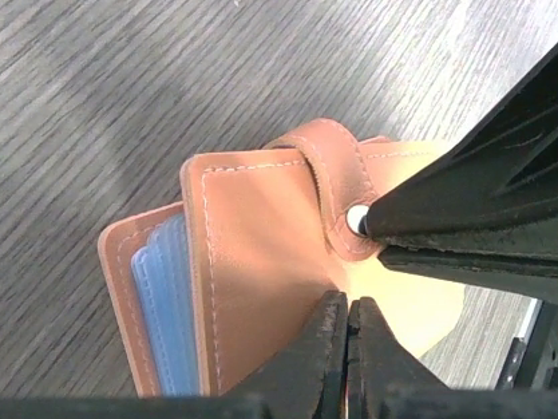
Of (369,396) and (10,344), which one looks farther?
(10,344)

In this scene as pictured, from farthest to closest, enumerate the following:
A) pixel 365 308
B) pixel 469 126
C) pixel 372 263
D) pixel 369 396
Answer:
pixel 469 126 > pixel 372 263 > pixel 365 308 > pixel 369 396

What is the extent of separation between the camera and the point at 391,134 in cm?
19.6

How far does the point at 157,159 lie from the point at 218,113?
21 mm

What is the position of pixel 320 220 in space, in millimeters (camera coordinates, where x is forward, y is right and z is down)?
(141, 10, 3)

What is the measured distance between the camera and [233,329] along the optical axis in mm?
124

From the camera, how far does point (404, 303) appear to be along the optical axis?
165 millimetres

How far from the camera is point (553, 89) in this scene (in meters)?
0.125

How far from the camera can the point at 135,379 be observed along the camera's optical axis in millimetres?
127

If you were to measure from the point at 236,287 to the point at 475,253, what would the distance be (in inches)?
2.06

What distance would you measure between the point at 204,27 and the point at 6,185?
5.8 centimetres

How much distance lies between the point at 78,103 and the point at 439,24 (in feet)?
0.480

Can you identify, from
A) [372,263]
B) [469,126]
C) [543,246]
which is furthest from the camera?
[469,126]

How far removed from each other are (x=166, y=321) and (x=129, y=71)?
53mm

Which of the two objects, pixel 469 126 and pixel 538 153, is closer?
pixel 538 153

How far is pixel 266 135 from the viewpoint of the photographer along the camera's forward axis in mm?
157

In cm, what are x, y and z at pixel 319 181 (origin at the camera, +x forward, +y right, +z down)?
(13.9, 1.0, -0.7)

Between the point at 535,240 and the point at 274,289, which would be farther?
the point at 274,289

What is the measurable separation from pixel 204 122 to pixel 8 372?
0.067m

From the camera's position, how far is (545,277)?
0.354ft

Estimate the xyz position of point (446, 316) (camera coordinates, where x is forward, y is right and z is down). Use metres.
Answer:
(0.181, 0.054, 0.035)

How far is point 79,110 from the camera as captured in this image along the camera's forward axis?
121mm

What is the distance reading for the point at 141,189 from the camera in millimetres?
131
